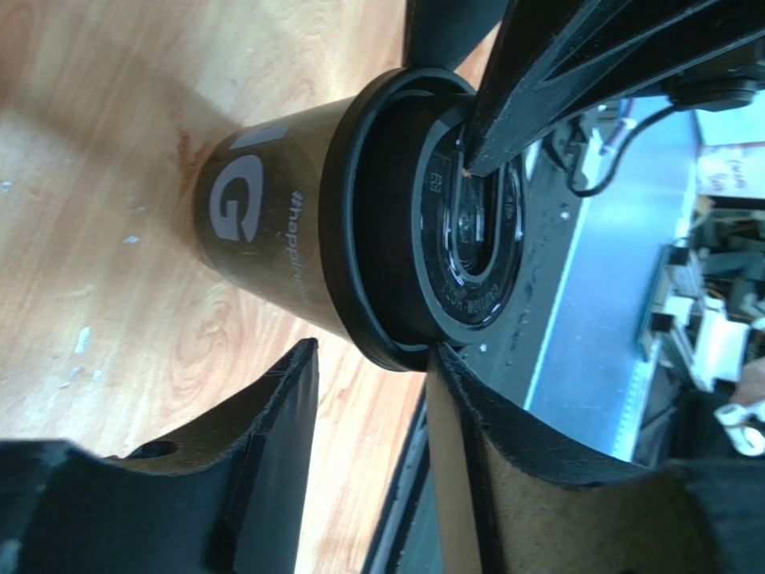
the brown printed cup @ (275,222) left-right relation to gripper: left
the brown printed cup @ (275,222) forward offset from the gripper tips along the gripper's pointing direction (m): 0.027
